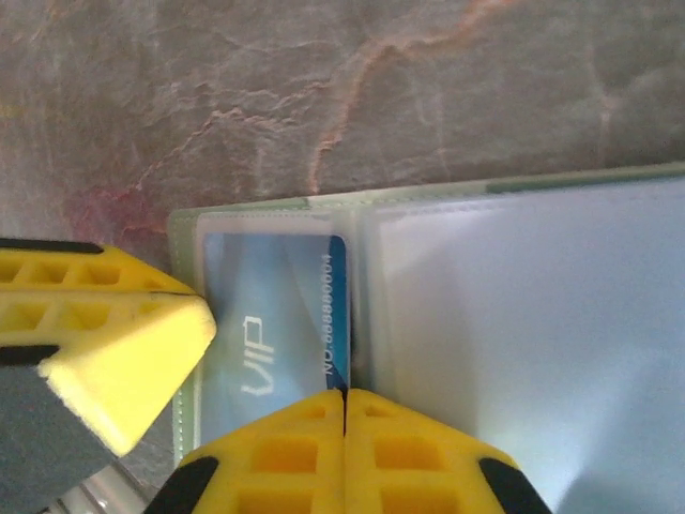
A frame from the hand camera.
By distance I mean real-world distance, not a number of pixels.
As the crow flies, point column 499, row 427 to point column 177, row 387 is 81 mm.
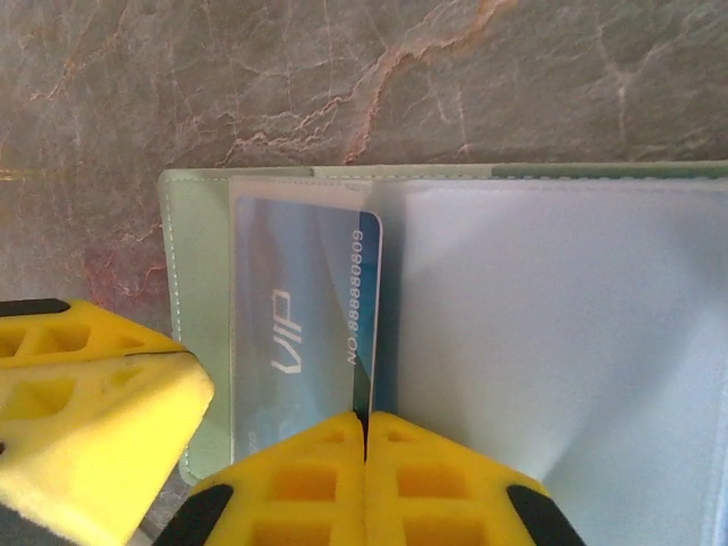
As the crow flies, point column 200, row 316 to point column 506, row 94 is 113 mm.
